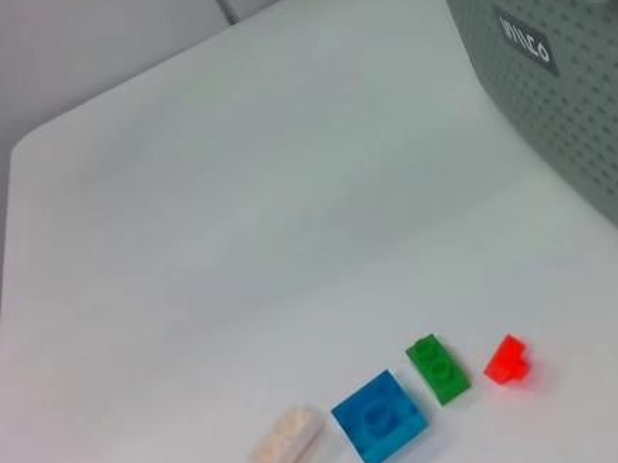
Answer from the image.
Explaining to a person looking back at the camera: is the red block near <507, 361> on their right or left relative to the blue block near <380, 416>?
Answer: Left
Which direction would be a mistaken instruction for sliding from the red block near <507, 361> over to the blue block near <380, 416> in this image, left or right?
Answer: Right
A crop window starts centred on the image; to bring it closer to the green block near <438, 368>, should it slide left or right?
Answer: Right
To move the green block near <438, 368> farther from the frame's centre, would a right or left pan of the camera help?
Answer: Left
